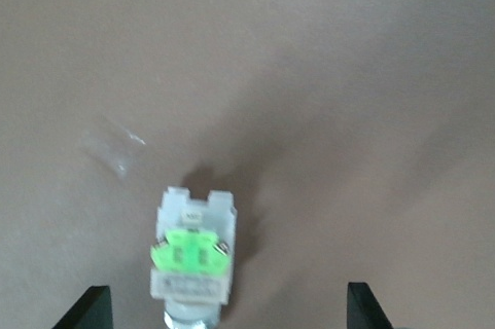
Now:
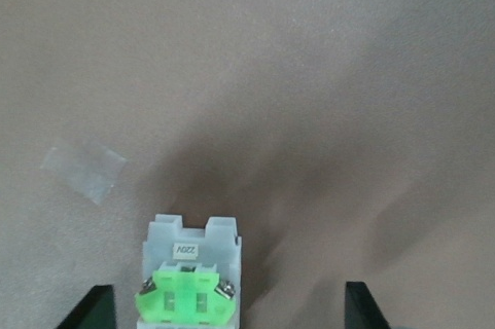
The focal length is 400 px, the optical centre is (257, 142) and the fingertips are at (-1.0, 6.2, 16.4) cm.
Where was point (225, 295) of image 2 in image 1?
[222, 252]
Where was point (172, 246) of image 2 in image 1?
[181, 212]
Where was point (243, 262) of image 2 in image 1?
[236, 230]
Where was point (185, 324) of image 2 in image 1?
[190, 273]
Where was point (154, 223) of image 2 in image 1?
[167, 194]
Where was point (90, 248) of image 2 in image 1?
[113, 212]
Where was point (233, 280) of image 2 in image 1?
[228, 240]
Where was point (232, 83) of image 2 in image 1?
[234, 86]
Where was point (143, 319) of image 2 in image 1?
[156, 267]
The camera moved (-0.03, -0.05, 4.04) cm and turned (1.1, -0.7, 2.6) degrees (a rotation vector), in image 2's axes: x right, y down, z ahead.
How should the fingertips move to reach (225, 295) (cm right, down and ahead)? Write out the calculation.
Same point in image 1: (222, 252)
Lens distortion: small
With the camera's turn undone = (222, 252) rotated by (-1.1, 0.7, -2.6) degrees = (232, 262)
Shift in y = 262 − 295 = -33 px
Pixels from centre = 262 − 142 = 120 px
Depth = (focal length × move down − pixels from centre × move ahead) ÷ shift = (400 × (-0.05) − 120 × 4.04) ÷ (-33) = (-20 − 484.8) ÷ (-33) = -504.8 ÷ (-33) = 15.3 cm
Right of the camera = (x − centre x) × depth ÷ focal length = (225 − 257) × 15.3 ÷ 400 = -1.2 cm
Down from the camera = (y − centre y) × depth ÷ focal length = (295 − 142) × 15.3 ÷ 400 = 5.9 cm
From the fingertips = (right, down, depth) − fingertips = (-1.2, 5.9, 15.3) − (-1.0, 6.2, 16.4) = (-0.2, -0.3, -1.1) cm
Would closing now pinch that exact spot? yes
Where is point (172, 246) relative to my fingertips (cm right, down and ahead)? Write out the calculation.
Same point in image 1: (181, 212)
Lens distortion: small
With the camera's turn undone = (181, 212) rotated by (-1.1, 0.7, -2.6) degrees = (189, 223)
Shift in y = 223 − 246 = -23 px
Pixels from centre = 223 − 142 = 81 px
Depth = (focal length × move down − pixels from centre × move ahead) ÷ shift = (400 × (-0.05) − 81 × 4.04) ÷ (-23) = (-20 − 327.24) ÷ (-23) = -347.24 ÷ (-23) = 15.1 cm
Right of the camera = (x − centre x) × depth ÷ focal length = (172 − 257) × 15.1 ÷ 400 = -3.2 cm
Down from the camera = (y − centre y) × depth ÷ focal length = (246 − 142) × 15.1 ÷ 400 = 3.9 cm
From the fingertips = (right, down, depth) − fingertips = (-3.2, 3.9, 15.1) − (-1.0, 6.2, 16.4) = (-2.2, -2.3, -1.3) cm
Would closing now pinch that exact spot? no
